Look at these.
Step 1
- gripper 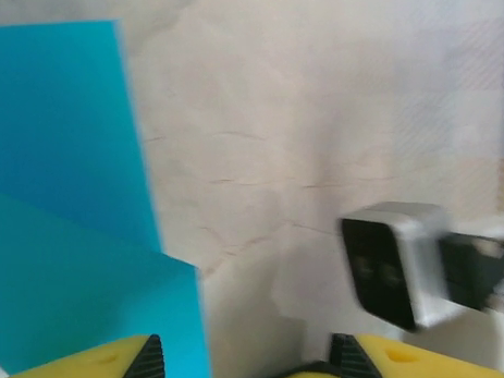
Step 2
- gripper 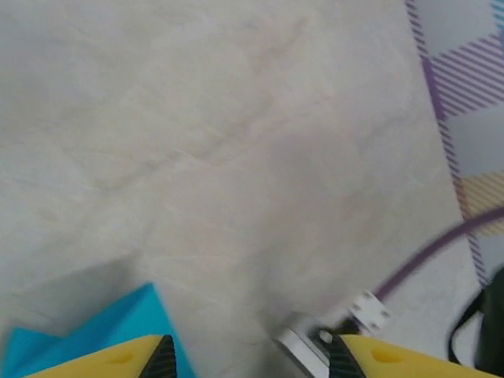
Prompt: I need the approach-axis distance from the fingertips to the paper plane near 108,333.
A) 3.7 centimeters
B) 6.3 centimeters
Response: B)

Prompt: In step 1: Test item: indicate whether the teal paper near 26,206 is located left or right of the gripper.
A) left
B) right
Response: A)

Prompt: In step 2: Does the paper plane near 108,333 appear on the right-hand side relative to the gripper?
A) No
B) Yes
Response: A)

